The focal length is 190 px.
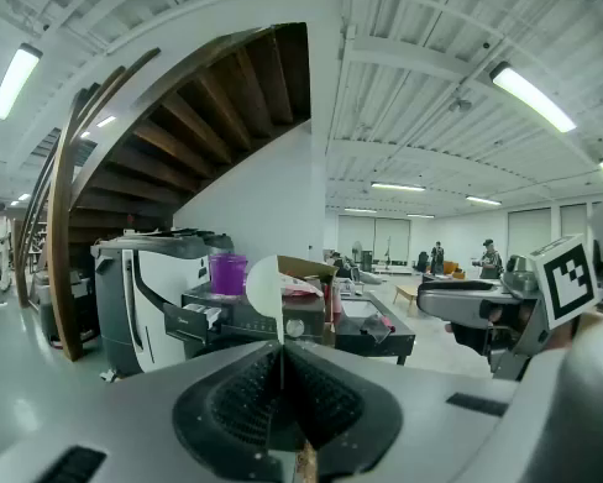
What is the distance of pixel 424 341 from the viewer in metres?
2.259

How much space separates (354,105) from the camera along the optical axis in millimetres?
1824

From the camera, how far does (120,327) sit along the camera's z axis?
2.371ft

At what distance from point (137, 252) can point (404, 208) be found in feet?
18.043

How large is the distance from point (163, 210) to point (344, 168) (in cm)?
330.7

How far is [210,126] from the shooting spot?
1425 millimetres

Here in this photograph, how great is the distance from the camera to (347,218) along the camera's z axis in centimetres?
530.9

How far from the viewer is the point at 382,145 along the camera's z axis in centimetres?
262.7

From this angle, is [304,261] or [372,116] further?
[372,116]

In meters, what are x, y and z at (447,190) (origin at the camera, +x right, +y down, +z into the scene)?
(3.698, -1.280, 4.108)

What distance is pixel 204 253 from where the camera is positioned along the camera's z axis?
3.768 ft

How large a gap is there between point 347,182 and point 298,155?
8.216ft

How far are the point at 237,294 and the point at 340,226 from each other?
477.6cm

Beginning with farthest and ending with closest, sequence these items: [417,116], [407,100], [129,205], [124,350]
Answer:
1. [417,116]
2. [407,100]
3. [129,205]
4. [124,350]

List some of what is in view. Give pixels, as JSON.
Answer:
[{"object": "spoon", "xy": [265, 289]}]

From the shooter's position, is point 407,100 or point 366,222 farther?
point 366,222

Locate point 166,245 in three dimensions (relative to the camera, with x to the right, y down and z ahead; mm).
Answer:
(-725, 15, 854)

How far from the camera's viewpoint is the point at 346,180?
4252mm
